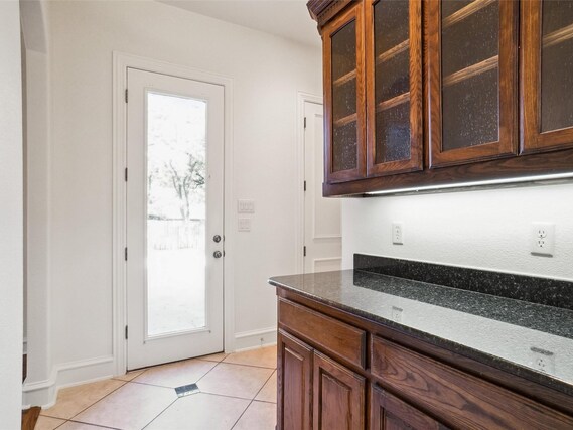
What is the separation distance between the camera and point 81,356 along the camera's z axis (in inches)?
95.2

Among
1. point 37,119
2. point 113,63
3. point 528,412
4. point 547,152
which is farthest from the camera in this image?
point 113,63

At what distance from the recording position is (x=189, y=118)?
2.82 m

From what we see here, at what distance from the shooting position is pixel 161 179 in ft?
8.88

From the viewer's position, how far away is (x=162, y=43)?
271cm

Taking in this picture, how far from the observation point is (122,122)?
2555mm

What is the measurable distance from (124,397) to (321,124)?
2836 mm

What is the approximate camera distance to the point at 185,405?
2.13 meters

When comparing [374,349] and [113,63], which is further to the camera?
[113,63]

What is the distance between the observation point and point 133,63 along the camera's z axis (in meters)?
2.59

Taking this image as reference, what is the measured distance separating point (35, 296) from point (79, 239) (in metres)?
0.46

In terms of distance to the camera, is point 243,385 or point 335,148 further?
point 243,385

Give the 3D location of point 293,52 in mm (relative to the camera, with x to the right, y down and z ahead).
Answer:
(71, -1592, 3269)

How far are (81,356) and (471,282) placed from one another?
2.59 metres

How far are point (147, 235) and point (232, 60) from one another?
1.69m

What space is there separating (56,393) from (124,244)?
1.07 m

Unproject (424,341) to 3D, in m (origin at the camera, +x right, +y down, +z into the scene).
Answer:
(0.39, 0.35, 0.93)

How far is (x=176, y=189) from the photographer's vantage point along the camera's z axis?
9.04 ft

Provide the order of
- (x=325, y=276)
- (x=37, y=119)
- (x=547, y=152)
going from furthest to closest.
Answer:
(x=37, y=119), (x=325, y=276), (x=547, y=152)

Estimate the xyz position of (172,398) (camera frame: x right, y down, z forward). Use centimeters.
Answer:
(-75, 121, 221)

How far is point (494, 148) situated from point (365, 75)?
0.72 meters

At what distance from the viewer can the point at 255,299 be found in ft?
10.1

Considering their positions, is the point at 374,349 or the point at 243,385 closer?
the point at 374,349
